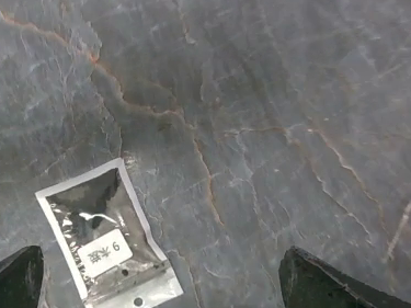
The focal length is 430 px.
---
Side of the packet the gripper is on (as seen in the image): right
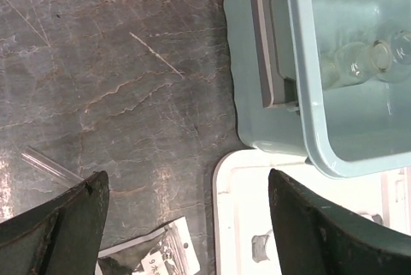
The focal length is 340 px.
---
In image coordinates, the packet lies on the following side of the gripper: left.
